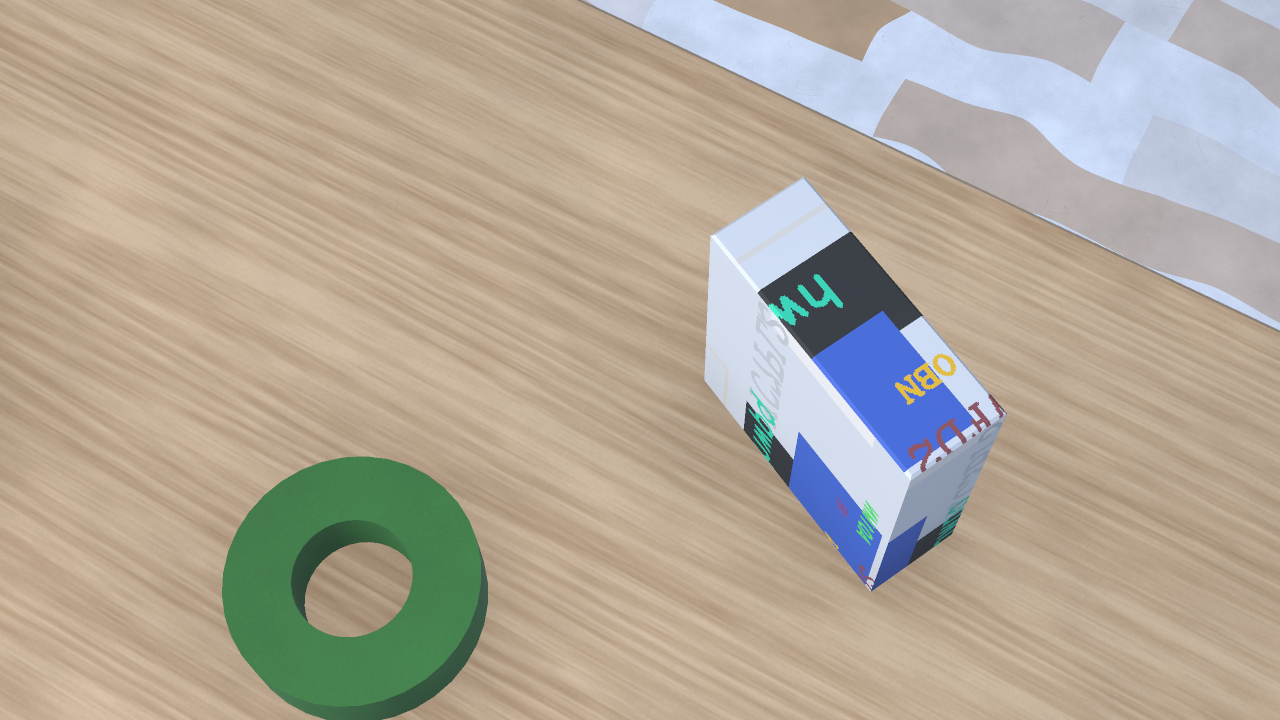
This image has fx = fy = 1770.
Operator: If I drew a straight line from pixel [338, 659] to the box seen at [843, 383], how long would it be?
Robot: 15.2 cm
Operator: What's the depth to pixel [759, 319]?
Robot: 43.0 cm
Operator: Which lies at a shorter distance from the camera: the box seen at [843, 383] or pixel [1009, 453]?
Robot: the box seen at [843, 383]
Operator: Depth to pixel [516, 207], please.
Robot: 53.2 cm
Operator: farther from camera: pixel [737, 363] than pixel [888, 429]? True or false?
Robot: true
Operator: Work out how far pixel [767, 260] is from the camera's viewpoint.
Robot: 42.3 cm
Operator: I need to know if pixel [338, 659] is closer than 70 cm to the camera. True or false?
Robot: true
